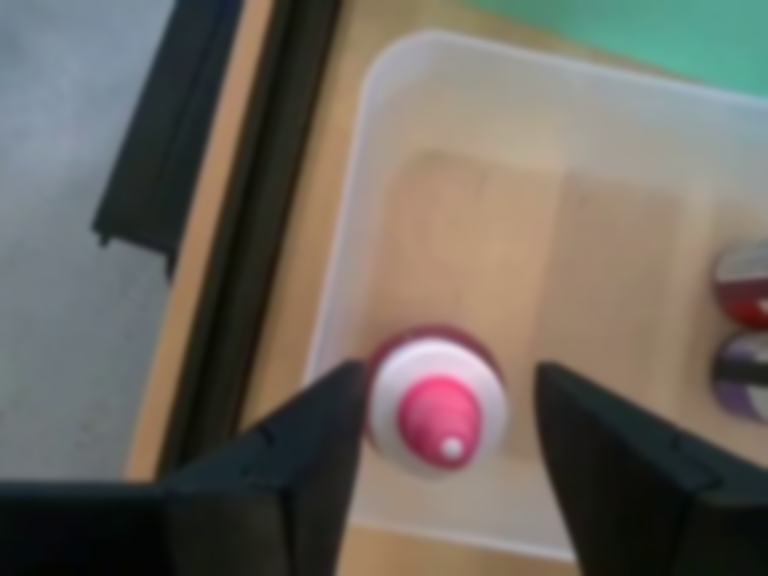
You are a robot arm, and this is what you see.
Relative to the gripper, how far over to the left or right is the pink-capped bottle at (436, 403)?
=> left: 0.4 cm
